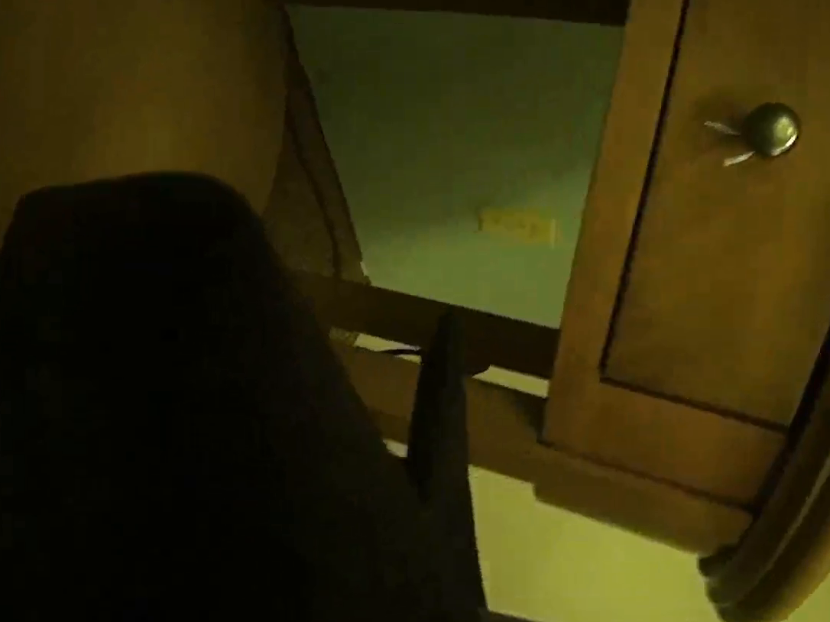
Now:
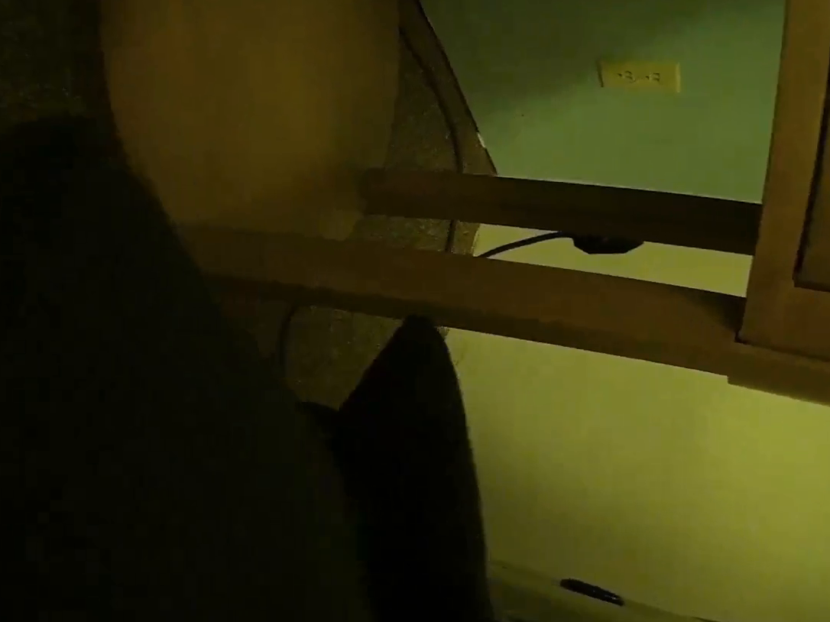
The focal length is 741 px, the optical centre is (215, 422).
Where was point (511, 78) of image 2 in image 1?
[395, 210]
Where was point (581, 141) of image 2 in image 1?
[454, 283]
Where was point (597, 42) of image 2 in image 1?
[478, 186]
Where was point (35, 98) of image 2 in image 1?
out of view
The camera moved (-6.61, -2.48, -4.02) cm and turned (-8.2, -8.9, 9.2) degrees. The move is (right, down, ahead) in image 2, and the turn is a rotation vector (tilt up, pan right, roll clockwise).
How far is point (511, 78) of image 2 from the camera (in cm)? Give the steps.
In image 1: (395, 210)
Lens distortion: too large to triangulate
Depth by eye: about 111.7 cm
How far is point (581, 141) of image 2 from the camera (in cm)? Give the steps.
In image 1: (454, 283)
Lens distortion: too large to triangulate
Depth by eye: about 121.6 cm
